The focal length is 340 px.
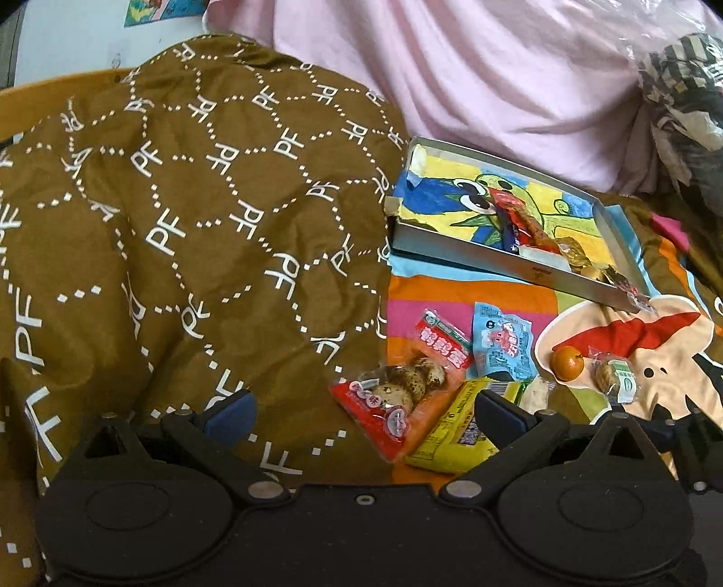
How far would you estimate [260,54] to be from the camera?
1.033 feet

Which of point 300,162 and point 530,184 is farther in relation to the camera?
point 530,184

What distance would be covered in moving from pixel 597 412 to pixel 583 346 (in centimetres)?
9.0

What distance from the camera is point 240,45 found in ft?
1.03

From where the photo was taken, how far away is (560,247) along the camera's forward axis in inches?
15.56

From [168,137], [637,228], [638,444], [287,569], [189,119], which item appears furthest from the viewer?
[637,228]

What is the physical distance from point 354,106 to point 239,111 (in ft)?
0.45

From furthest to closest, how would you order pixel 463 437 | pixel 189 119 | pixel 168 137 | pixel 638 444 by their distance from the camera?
pixel 189 119 → pixel 168 137 → pixel 463 437 → pixel 638 444

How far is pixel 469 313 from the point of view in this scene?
1.042 feet

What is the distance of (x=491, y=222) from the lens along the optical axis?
418 mm

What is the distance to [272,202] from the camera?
287 millimetres

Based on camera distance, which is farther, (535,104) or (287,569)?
(535,104)

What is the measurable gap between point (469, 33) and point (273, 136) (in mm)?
427

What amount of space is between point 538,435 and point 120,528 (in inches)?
3.88

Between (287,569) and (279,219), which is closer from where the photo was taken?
(287,569)

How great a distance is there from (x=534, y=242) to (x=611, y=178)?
0.42 meters

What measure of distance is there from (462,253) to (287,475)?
0.28 metres

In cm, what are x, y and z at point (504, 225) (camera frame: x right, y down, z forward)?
(17.8, -11.0, 39.8)

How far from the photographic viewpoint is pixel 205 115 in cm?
27.3

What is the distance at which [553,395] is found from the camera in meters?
0.28

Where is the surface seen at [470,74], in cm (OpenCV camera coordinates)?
(18.3, -41.6, 46.6)

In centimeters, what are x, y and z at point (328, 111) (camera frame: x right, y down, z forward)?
(-4.2, -22.6, 33.3)

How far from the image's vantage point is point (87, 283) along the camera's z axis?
0.12 metres
